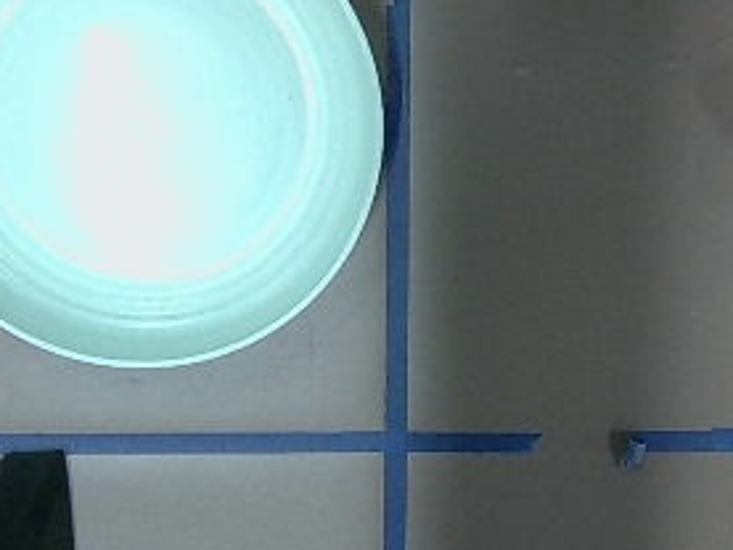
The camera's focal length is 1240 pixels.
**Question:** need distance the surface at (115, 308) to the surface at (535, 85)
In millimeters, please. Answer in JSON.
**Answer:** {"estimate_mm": 196}

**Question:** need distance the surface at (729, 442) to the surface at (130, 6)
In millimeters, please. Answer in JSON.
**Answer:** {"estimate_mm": 313}

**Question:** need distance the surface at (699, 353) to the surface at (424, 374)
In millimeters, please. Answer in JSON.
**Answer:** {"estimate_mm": 117}

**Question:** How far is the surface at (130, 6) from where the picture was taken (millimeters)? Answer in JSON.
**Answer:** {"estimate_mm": 479}

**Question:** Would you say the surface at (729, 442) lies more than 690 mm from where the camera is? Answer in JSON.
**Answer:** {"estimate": false}

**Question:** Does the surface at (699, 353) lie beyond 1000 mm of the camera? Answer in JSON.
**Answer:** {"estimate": false}

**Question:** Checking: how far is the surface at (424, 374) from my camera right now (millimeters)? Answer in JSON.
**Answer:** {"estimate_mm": 533}

